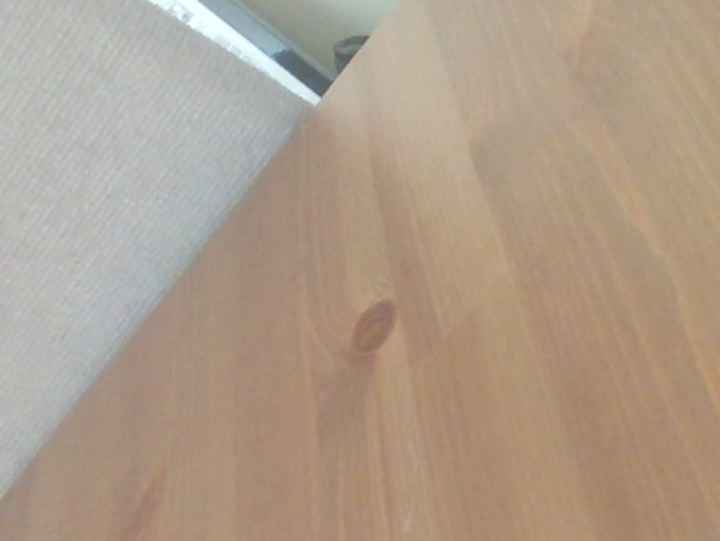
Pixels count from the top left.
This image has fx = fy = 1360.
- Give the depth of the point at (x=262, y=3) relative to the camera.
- About 2.099 m
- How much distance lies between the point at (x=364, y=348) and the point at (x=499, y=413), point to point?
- About 0.093 m
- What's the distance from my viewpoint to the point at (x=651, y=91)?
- About 0.378 m
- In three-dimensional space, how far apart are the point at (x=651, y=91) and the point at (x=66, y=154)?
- About 0.336 m
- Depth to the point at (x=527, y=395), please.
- About 0.356 m
